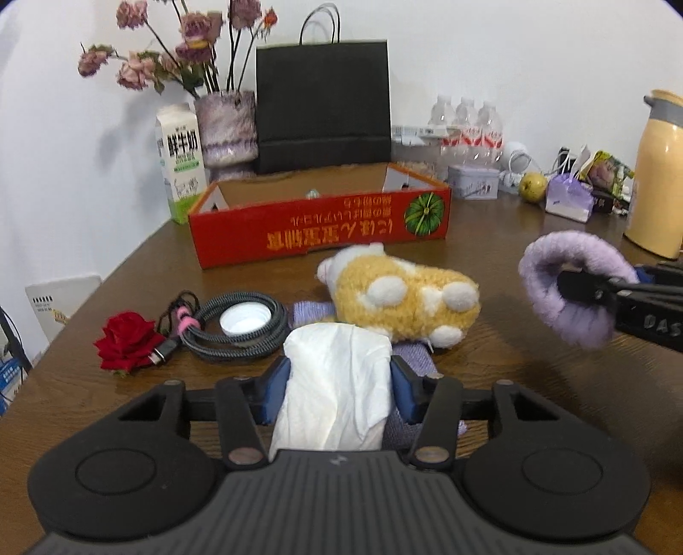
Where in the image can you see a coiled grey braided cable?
[239,337]

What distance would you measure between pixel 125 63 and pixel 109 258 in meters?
0.573

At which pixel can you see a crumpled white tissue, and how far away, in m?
(337, 379), 0.132 m

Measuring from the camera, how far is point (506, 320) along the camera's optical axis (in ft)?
0.816

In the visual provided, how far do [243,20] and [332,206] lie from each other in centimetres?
38.7

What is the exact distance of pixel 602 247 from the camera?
0.479 feet

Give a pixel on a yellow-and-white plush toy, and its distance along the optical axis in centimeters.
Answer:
[401, 299], 19.6 centimeters

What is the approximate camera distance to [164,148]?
475mm

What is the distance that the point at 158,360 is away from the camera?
0.208m

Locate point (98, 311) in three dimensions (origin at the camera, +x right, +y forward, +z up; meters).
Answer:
(-0.277, 0.289, -0.031)

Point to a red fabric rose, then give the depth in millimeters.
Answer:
(126, 341), 201 millimeters

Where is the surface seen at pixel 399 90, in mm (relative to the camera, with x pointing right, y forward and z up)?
(136, 618, 442)

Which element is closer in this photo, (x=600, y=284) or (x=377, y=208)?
(x=600, y=284)

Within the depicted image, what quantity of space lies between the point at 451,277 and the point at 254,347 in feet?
0.476

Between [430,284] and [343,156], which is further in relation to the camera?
[343,156]

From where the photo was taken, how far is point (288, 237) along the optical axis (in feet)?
1.195

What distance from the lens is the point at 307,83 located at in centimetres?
50.7

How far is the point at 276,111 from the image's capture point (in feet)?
1.733

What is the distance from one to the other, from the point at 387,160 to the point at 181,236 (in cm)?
40.5

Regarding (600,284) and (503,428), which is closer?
(503,428)

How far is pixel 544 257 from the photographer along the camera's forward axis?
18.2cm
